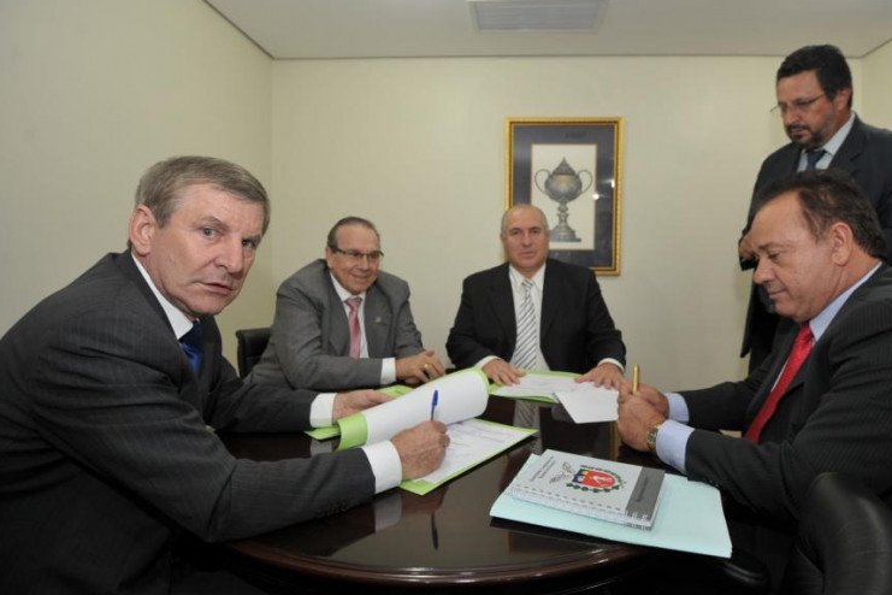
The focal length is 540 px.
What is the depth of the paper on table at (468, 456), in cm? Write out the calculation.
Edges: (401, 488), (517, 426)
Actual size ≈ 31.3 cm
Size in pixels = √((517 - 401)² + (488 - 426)²) = 132 px
Distance = focal length × actual size / size in pixels = 540 × 31.3 / 132 = 128.0 cm
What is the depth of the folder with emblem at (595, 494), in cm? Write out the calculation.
Edges: (515, 476), (659, 504)
Actual size ≈ 27.8 cm
Size in pixels = √((659 - 515)² + (504 - 476)²) = 147 px
Distance = focal length × actual size / size in pixels = 540 × 27.8 / 147 = 102.1 cm
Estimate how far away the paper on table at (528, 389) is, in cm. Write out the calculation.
Edges: (491, 395), (576, 376)
Actual size ≈ 31.2 cm
Size in pixels = √((576 - 491)² + (395 - 376)²) = 87 px
Distance = focal length × actual size / size in pixels = 540 × 31.2 / 87 = 193.7 cm
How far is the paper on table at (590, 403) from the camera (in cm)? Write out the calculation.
Edges: (555, 399), (619, 395)
Actual size ≈ 19.8 cm
Size in pixels = √((619 - 555)² + (399 - 395)²) = 64 px
Distance = focal length × actual size / size in pixels = 540 × 19.8 / 64 = 167.1 cm
